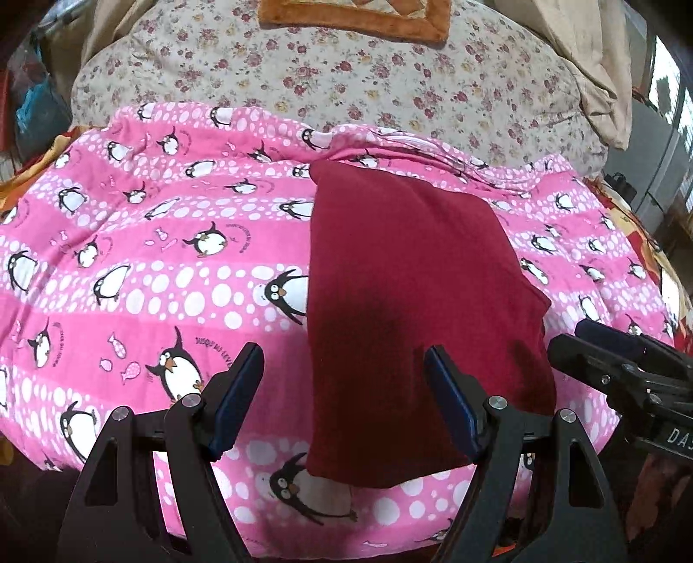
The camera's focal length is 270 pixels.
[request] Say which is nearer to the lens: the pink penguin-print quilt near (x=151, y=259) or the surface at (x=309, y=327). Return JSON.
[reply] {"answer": "surface at (x=309, y=327)"}
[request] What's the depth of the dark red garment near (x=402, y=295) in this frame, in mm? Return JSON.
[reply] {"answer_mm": 152}
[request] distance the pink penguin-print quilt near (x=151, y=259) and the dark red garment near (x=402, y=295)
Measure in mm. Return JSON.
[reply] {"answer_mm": 233}
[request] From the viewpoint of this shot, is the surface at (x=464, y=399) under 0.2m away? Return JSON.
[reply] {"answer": true}
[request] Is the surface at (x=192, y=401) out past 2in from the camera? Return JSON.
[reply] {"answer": true}
